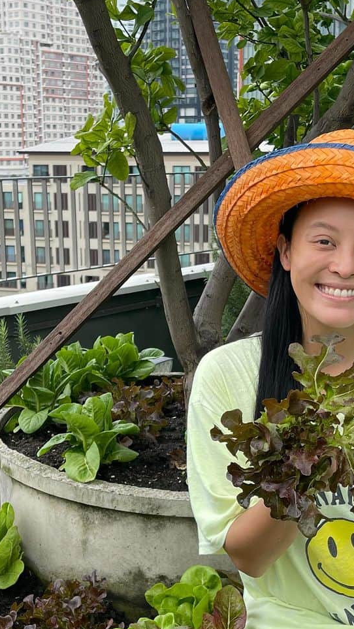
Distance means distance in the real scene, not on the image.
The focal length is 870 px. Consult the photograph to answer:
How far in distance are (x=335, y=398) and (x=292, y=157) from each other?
54 centimetres

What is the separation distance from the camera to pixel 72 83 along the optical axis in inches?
647

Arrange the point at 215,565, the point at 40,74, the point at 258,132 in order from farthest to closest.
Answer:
the point at 40,74 → the point at 258,132 → the point at 215,565

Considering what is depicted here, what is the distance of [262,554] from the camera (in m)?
1.43

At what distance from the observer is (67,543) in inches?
90.7

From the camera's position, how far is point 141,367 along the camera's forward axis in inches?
122

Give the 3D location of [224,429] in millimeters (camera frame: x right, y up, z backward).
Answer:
(88, -215, -1598)

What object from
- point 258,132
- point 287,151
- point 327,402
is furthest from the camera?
point 258,132

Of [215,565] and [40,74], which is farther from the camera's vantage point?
[40,74]

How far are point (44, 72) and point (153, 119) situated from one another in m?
22.2

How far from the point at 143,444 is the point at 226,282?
58 cm

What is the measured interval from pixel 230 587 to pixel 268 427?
1.90ft

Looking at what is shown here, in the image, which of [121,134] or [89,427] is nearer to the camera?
[89,427]

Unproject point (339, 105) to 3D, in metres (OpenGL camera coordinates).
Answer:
(0.46, 0.59, -2.49)

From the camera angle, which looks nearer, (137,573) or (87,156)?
(137,573)

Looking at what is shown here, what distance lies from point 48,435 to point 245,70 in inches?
58.9

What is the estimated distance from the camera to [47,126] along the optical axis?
27.6 m

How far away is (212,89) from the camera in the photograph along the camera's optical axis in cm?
279

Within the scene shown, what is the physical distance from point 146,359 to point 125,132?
2.70ft

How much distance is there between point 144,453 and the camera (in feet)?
8.50

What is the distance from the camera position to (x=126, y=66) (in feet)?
8.20

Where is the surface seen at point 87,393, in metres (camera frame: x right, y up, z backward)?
(-0.30, -0.27, -2.90)

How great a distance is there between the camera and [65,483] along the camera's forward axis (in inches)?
87.9
